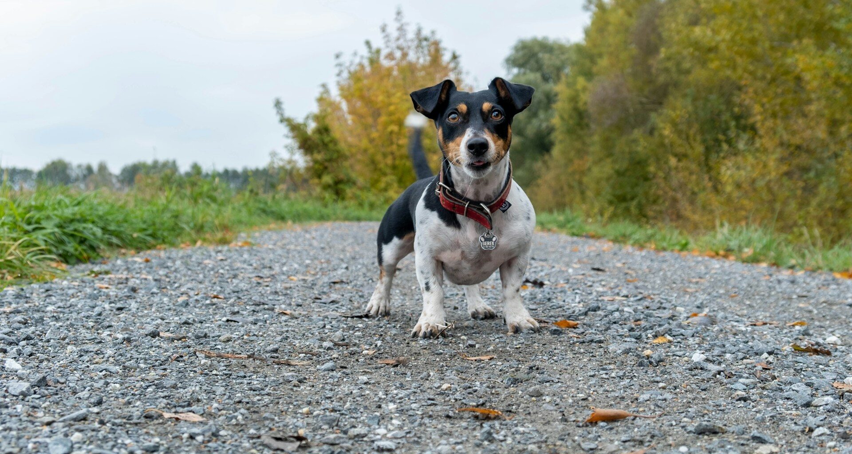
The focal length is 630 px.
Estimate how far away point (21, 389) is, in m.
2.443
